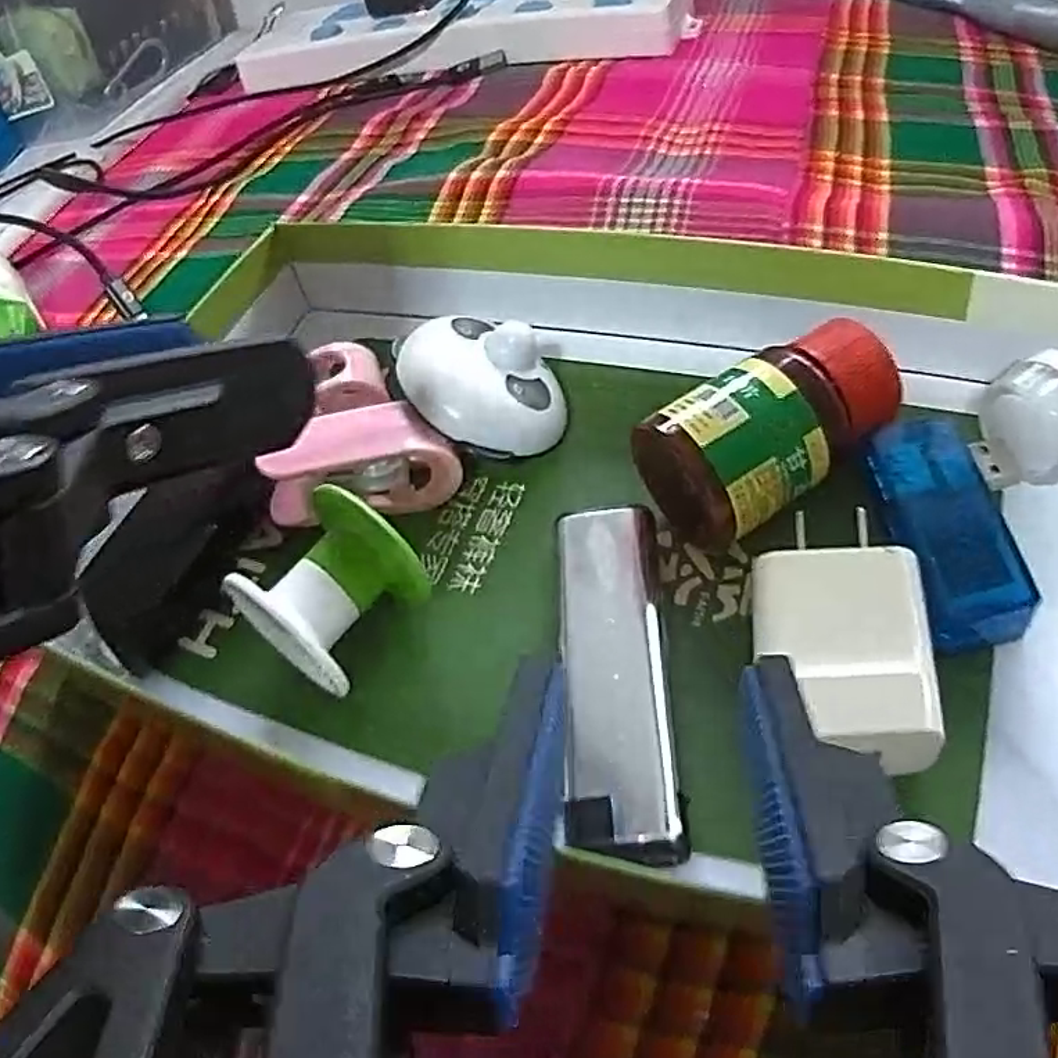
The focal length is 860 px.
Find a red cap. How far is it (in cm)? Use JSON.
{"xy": [856, 359], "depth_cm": 18.0}
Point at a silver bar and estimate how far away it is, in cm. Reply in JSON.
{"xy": [624, 798], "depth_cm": 14.0}
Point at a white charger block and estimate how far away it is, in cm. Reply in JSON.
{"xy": [847, 616], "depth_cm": 14.9}
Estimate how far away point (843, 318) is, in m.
0.189
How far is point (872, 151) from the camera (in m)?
0.299
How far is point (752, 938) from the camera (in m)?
0.132
